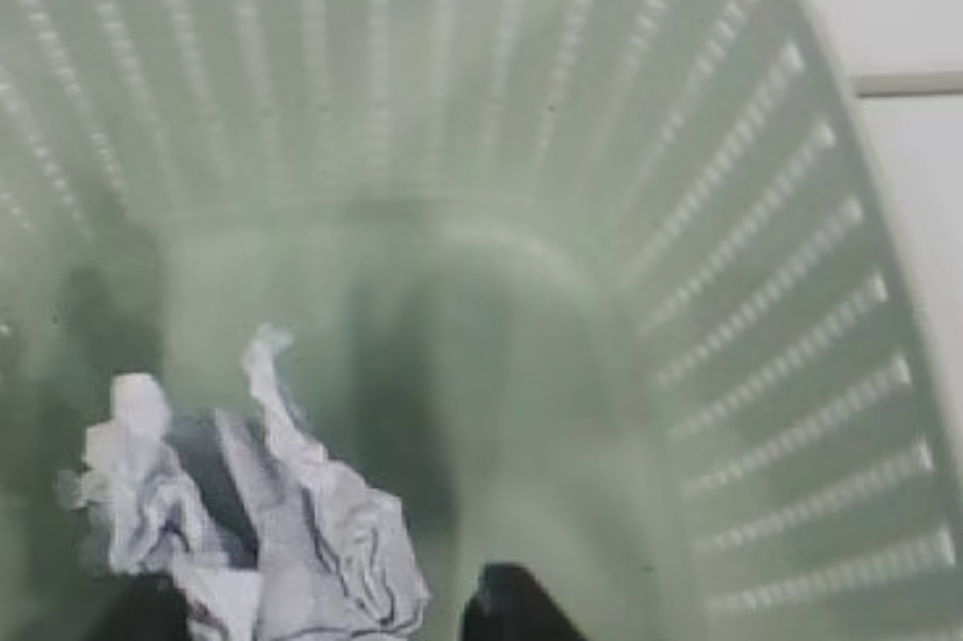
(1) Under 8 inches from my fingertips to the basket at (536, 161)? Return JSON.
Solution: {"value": true}
